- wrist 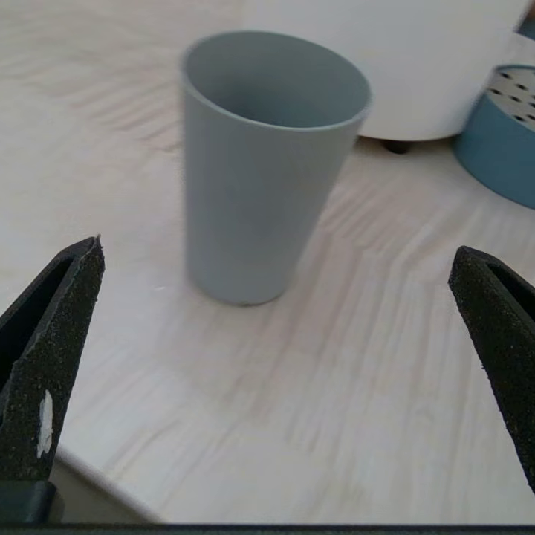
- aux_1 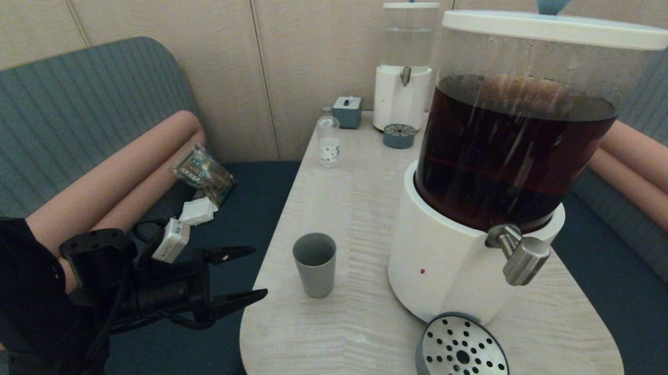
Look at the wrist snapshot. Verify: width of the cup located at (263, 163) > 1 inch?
yep
